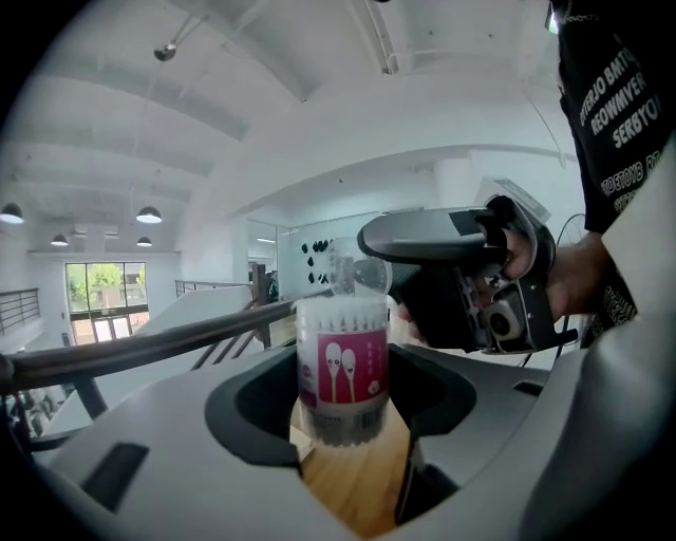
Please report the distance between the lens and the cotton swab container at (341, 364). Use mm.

71 mm

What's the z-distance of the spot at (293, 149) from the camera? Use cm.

163.3 cm

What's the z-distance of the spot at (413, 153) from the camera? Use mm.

1135 mm

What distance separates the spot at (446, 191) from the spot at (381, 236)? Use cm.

276.6 cm

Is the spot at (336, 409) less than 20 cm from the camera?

yes

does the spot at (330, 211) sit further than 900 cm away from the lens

no

